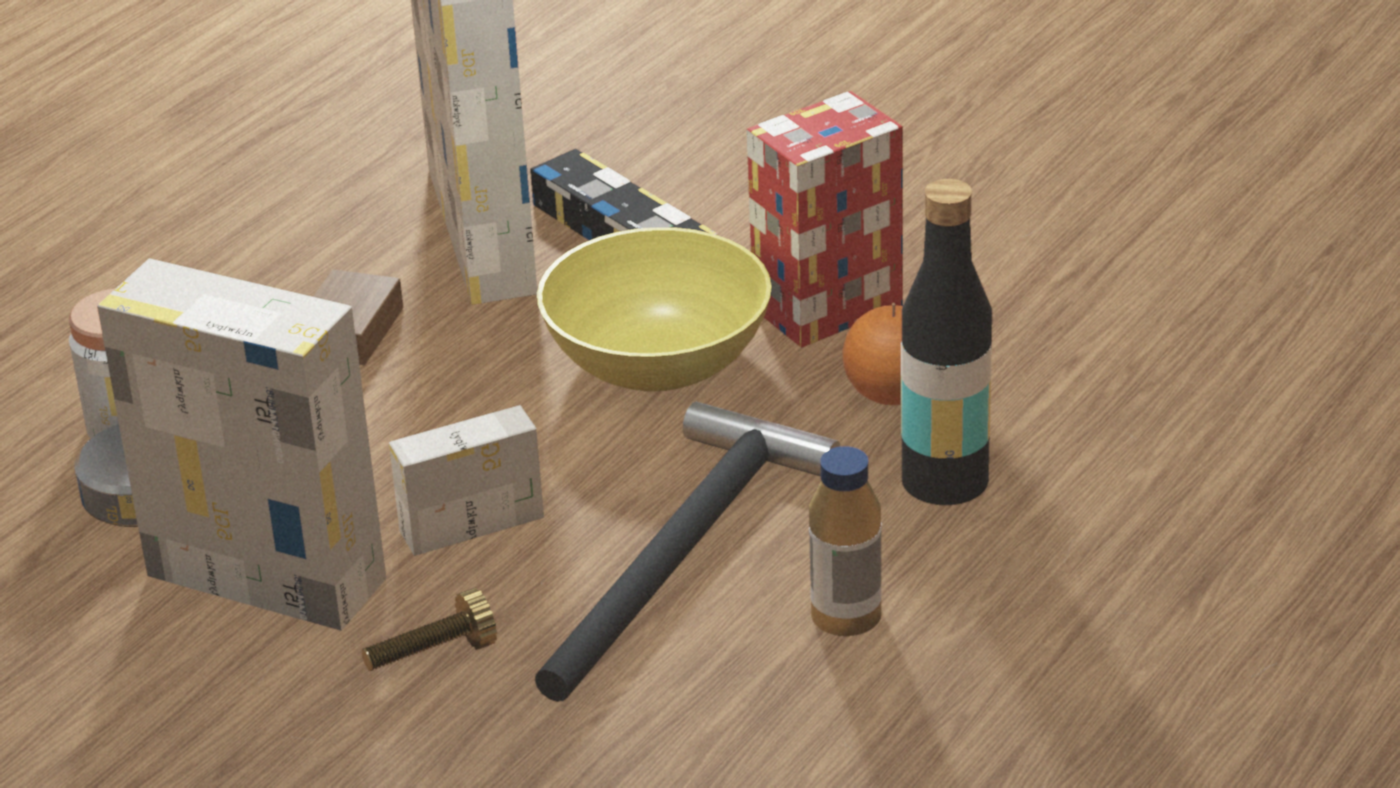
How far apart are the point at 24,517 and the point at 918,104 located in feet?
2.740

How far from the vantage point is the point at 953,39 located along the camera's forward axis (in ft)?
8.351

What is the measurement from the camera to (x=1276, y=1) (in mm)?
2579

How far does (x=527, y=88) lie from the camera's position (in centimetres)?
250.4

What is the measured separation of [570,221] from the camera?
7.585ft

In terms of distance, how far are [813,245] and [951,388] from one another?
8.60 inches

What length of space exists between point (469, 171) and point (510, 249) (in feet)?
0.251

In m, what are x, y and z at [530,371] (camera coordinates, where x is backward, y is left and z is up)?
(-2.160, 0.124, 0.016)

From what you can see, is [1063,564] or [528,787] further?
[1063,564]

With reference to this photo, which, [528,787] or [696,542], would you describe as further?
[696,542]

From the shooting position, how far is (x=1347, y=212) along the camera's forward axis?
229.3cm

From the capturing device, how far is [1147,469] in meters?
2.034

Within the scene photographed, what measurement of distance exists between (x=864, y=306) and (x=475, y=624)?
453 millimetres

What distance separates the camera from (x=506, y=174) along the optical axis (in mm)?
2177

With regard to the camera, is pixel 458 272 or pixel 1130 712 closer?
pixel 1130 712

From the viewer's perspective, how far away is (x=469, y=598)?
1.888 m

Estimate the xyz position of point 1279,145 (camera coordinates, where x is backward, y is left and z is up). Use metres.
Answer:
(-2.380, -0.466, 0.200)
